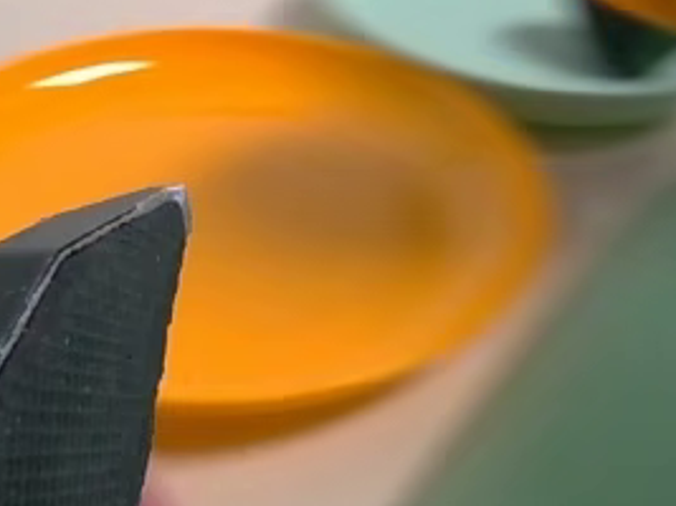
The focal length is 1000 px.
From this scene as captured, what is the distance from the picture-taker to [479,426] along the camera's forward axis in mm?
257

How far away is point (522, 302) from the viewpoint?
298 millimetres

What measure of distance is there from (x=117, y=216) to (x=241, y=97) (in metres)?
0.297

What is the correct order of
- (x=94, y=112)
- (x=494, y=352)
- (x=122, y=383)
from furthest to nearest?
(x=94, y=112), (x=494, y=352), (x=122, y=383)

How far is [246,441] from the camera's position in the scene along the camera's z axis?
0.252m

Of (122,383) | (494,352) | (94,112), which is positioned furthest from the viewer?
(94,112)

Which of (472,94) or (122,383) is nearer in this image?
(122,383)

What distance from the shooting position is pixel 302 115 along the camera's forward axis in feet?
1.234

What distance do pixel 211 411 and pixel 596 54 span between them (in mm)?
264

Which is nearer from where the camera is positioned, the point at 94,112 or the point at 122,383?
the point at 122,383

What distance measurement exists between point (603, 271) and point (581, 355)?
42 millimetres

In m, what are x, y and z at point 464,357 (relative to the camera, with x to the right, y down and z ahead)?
(0.035, 0.029, 0.278)

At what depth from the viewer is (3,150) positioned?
0.340m

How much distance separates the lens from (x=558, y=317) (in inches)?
11.53

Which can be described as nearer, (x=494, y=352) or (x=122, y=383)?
(x=122, y=383)

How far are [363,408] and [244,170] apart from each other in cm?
11.4

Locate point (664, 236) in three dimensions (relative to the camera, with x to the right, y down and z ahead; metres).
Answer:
(0.110, -0.005, 0.328)

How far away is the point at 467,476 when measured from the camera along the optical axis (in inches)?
9.61

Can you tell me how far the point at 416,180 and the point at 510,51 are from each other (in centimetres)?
12.0

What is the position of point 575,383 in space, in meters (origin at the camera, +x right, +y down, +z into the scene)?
(0.065, 0.035, 0.271)

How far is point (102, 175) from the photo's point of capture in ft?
1.100

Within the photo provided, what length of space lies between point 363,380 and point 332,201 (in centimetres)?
9.0

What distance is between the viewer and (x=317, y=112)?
37.8cm
